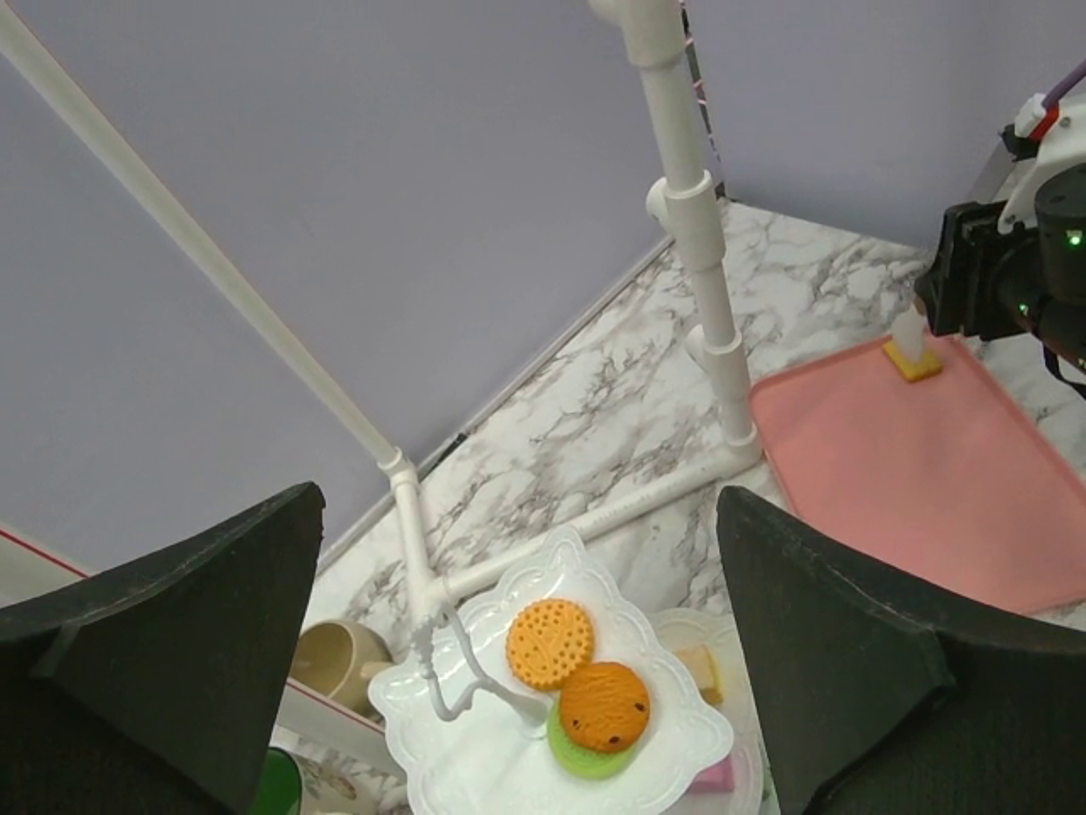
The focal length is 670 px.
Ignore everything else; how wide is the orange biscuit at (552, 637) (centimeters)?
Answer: 4.9
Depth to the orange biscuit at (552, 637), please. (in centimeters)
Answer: 34.6
